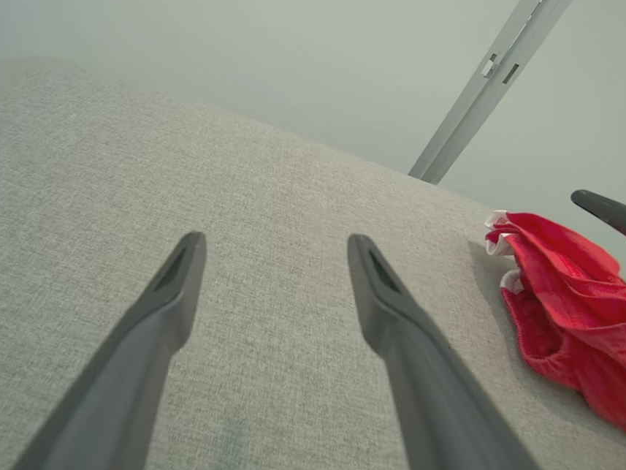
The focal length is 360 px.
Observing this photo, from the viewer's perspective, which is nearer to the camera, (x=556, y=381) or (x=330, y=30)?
(x=556, y=381)

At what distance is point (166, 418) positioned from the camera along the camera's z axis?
14.7cm

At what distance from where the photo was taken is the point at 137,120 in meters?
0.301

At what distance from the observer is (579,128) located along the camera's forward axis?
2.341ft

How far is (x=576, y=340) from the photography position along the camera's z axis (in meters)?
0.235

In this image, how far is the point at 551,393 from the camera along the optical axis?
0.248 metres

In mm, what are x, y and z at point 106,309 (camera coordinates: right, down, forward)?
(-103, 38, 166)

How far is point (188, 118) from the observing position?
0.341m

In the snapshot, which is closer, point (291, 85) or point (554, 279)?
point (554, 279)

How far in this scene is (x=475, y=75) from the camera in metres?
0.657

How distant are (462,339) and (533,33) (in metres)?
0.605

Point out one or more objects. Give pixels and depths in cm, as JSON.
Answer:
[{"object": "garment", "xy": [590, 318], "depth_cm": 23.5}]

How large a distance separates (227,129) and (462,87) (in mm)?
497

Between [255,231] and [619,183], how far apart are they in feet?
2.793

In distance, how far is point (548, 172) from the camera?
30.37 inches

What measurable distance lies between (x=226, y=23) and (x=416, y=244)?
1.737 feet

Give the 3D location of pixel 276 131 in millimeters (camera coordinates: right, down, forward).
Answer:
(-42, -122, 408)
